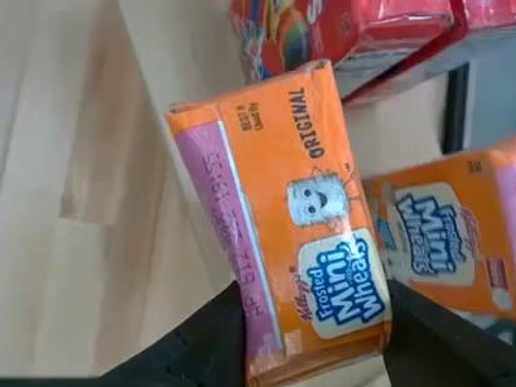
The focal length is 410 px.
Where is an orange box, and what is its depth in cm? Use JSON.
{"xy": [476, 240], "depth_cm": 17.3}
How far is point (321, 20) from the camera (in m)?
0.16
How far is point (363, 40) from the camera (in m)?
0.15
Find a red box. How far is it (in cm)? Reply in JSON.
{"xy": [363, 33], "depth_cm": 14.3}
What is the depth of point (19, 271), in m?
0.32
